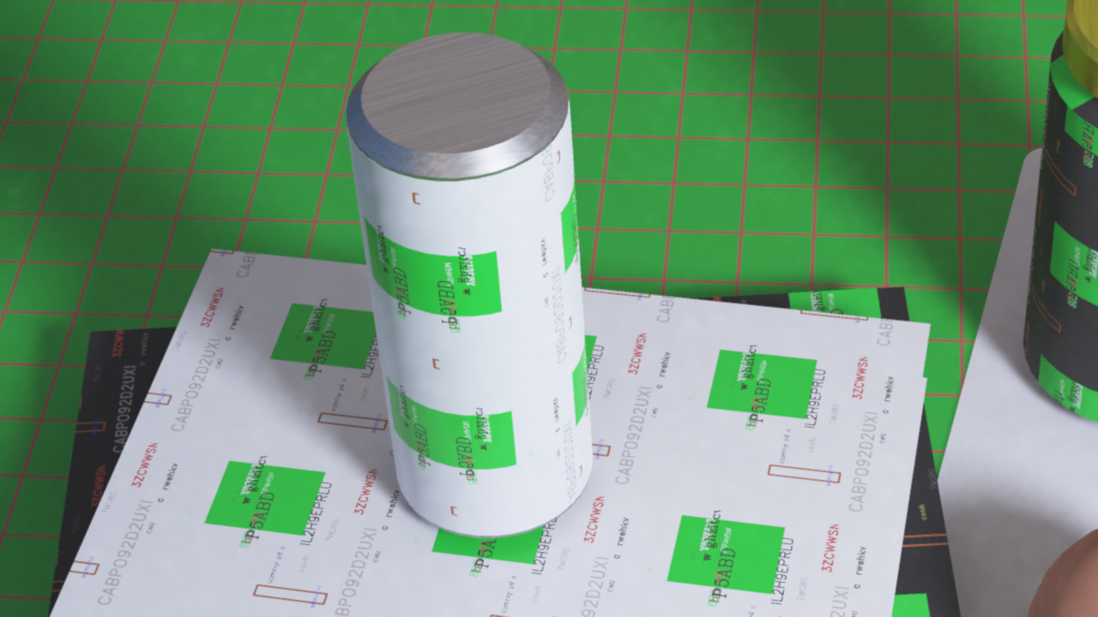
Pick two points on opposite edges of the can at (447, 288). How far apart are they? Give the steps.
True span ≈ 5.2 cm
Endpoints: (371, 300), (580, 270)
Span in the image = √((580 − 371)² + (300 − 270)²) = 211 px
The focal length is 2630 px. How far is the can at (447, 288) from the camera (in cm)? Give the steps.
Distance = focal length × true span ÷ span in the image = 2630 × 5.2 ÷ 211 = 64.8 cm
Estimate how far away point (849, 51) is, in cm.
90.7
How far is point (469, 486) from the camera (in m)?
0.678
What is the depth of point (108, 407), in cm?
77.2
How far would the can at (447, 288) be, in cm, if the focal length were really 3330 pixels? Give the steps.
Distance = focal length × true span ÷ span in the image = 3330 × 5.2 ÷ 211 = 82.1 cm
